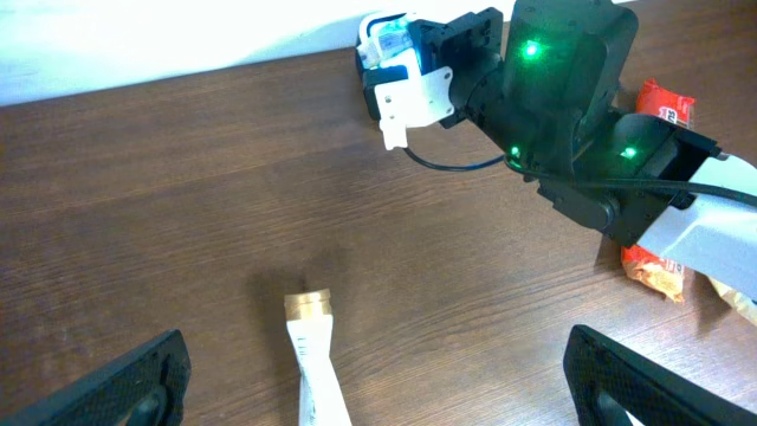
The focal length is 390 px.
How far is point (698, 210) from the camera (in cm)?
22.3
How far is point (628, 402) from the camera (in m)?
0.07
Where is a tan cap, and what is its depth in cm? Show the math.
Position in the image: (305, 305)
Endpoints: (285, 308), (328, 302)
Span in pixels = sqrt((328 - 285)**2 + (308 - 302)**2) = 43 px
True span ~ 4.4 cm
Distance = focal length * true span / span in pixels = 390 * 4.4 / 43 = 39.9 cm
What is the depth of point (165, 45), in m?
0.45
